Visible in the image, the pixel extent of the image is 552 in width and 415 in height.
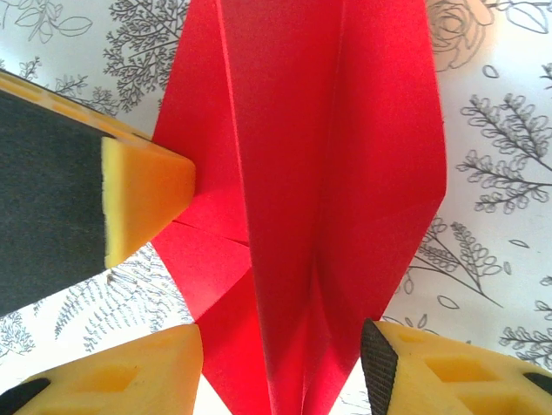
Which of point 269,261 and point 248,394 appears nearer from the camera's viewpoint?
point 269,261

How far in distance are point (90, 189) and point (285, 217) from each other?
4.9 cm

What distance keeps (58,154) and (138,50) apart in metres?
0.087

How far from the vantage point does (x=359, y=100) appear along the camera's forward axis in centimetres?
9.6

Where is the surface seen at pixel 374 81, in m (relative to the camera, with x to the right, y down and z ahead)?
(0.028, -0.035, 0.094)

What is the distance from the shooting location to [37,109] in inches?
2.79

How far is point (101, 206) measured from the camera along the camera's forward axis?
0.082m

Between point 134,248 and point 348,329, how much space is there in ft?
0.226

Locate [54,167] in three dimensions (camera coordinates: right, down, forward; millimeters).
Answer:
(-49, -9, 75)

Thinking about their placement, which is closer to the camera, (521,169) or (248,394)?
(521,169)

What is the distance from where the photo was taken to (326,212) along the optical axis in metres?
0.106

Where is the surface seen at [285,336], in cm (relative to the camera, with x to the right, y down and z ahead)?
(0.3, 3.9, 10.4)

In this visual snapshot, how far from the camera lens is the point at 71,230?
8.1 cm

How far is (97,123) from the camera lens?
0.295ft

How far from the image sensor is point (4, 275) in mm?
77

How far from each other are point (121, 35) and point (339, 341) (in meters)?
0.149

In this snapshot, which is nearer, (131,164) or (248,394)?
(131,164)

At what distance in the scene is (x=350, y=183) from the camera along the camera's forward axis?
0.101m

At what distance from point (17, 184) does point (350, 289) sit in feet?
0.297

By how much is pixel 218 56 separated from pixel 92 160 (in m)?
0.055

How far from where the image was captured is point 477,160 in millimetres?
101
